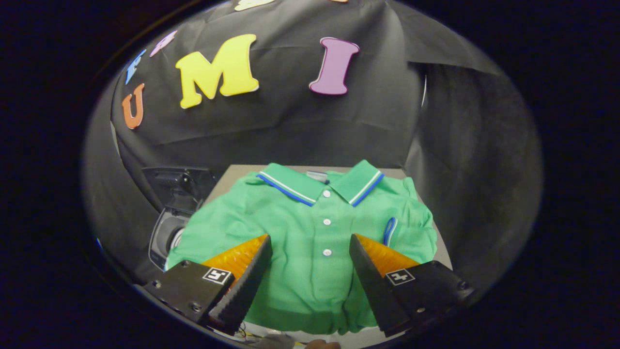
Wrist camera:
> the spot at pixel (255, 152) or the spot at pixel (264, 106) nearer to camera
The spot at pixel (264, 106).
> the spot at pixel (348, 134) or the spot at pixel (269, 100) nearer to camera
The spot at pixel (269, 100).
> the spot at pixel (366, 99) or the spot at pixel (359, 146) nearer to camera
The spot at pixel (366, 99).
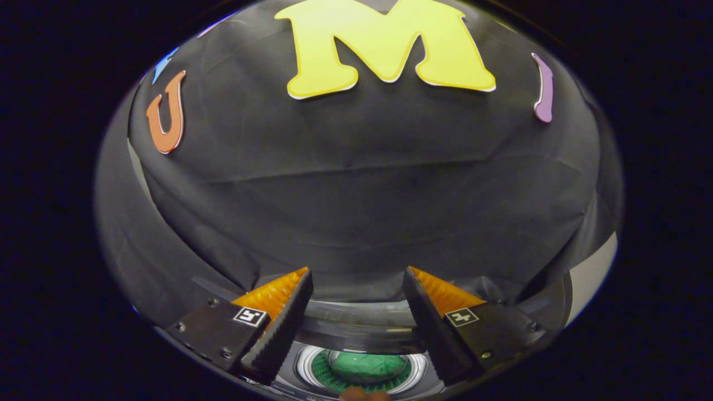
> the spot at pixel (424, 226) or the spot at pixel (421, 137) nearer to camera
The spot at pixel (421, 137).
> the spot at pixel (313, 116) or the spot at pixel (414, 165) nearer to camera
The spot at pixel (313, 116).
